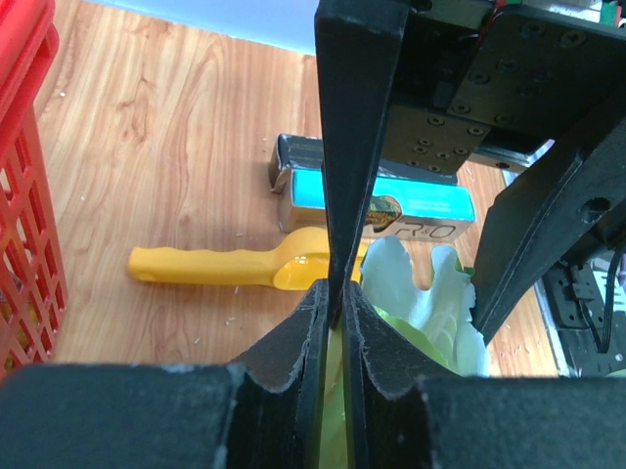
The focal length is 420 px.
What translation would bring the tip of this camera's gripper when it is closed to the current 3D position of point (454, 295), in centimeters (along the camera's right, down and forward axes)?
(4.7, 0.5, 1.2)

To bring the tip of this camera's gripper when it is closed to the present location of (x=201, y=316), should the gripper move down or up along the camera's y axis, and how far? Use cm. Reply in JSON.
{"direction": "down", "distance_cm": 4.7}

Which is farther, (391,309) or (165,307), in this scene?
(165,307)

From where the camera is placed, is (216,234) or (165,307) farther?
(216,234)

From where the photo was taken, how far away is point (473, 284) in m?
0.17

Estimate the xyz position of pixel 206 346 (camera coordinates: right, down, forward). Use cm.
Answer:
(-8.3, 8.8, 33.5)

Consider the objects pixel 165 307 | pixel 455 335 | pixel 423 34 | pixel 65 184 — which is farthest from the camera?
pixel 65 184

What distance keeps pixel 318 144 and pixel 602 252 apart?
32.5 cm

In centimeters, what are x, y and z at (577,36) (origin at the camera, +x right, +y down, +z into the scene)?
(6.6, -4.9, 10.0)

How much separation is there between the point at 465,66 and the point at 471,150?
0.143ft

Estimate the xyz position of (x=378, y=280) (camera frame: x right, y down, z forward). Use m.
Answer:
(0.025, 0.018, 0.159)

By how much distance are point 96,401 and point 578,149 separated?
134 mm

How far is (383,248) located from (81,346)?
0.847 feet

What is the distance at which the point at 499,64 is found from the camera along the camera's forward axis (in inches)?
4.56

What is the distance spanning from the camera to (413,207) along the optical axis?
39.9 centimetres

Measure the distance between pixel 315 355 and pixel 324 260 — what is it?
26.2 centimetres

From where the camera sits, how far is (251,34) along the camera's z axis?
0.59m

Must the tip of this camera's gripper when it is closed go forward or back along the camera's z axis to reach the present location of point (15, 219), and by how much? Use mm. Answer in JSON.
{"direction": "forward", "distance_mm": 30}

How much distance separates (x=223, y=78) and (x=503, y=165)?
0.38 metres

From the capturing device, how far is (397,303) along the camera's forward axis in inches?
6.24

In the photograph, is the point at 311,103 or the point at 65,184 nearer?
the point at 65,184

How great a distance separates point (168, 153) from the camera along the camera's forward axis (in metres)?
0.41

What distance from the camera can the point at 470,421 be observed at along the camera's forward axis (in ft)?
0.10

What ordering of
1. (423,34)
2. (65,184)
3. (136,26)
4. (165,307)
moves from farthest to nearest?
1. (136,26)
2. (65,184)
3. (165,307)
4. (423,34)

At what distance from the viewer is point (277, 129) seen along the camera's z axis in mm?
464

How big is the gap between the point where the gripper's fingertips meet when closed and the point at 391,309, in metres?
0.03

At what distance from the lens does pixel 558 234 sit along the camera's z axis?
0.441ft
